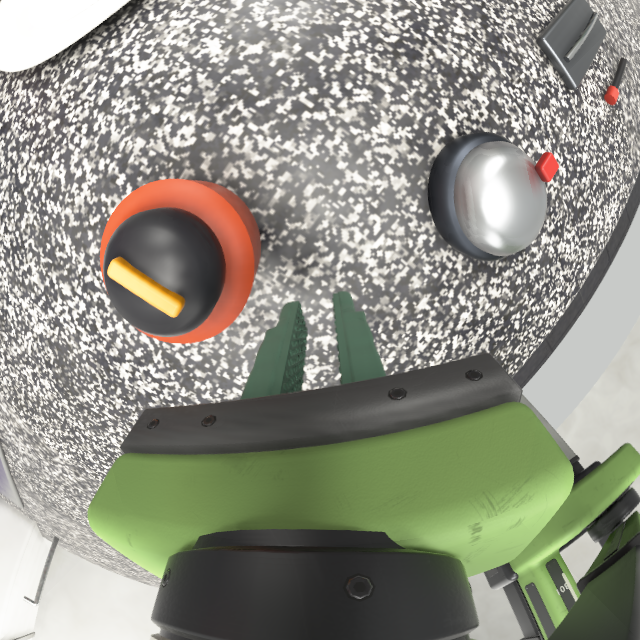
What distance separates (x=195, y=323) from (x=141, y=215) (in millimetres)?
64

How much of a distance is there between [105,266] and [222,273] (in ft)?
0.214

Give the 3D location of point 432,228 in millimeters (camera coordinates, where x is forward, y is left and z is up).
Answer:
(214, -92, 75)

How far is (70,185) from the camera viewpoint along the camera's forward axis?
0.511 ft

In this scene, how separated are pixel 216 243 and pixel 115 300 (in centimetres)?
6.3

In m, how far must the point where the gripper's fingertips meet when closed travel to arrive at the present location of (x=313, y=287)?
0.045

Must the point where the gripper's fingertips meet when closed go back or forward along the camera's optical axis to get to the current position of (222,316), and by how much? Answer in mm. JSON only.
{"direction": "back", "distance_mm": 20}

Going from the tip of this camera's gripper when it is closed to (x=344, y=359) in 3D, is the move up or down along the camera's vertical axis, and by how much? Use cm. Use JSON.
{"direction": "down", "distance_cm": 1.9}

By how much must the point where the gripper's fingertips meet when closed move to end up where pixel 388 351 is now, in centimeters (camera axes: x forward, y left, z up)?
(7.4, -6.4, -3.3)

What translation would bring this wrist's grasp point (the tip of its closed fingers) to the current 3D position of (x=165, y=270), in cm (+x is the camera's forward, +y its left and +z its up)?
(-6.5, 7.3, 1.9)

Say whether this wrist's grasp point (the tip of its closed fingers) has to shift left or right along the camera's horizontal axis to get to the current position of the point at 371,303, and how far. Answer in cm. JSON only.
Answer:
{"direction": "right", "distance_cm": 4.3}

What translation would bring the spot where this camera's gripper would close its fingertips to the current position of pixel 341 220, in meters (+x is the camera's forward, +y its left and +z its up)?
(0.019, -0.016, 0.070)

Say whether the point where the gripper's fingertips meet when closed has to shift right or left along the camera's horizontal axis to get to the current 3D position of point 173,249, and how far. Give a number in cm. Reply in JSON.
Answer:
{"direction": "left", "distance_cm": 6.8}

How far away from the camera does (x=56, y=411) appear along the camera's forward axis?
248mm

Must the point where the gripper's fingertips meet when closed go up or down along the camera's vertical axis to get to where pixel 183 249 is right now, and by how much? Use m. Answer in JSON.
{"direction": "up", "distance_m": 0.029}

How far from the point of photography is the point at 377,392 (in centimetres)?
6.9

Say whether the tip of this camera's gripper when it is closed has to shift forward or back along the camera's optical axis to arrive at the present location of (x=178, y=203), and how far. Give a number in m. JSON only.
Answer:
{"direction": "back", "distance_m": 0.051}

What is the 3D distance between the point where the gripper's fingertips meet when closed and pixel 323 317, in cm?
5.1

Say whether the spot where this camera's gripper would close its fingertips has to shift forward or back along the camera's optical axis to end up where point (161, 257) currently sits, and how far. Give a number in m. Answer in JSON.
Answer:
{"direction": "back", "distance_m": 0.067}

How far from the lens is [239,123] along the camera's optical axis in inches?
6.44
